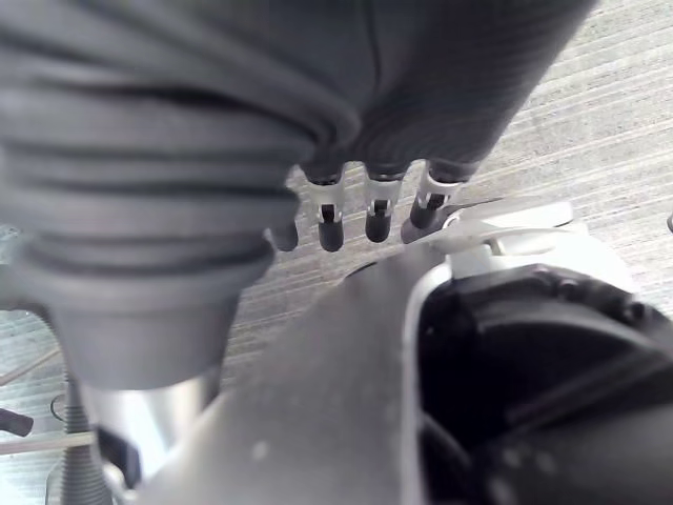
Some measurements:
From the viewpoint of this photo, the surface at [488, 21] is 0.07 metres away.
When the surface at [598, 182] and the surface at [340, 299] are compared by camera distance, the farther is the surface at [598, 182].
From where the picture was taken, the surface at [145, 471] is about 0.06 metres away.
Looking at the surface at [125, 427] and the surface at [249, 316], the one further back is the surface at [249, 316].
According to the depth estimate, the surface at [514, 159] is 0.52 metres from the camera.
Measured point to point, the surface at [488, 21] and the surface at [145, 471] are 0.12 metres apart.
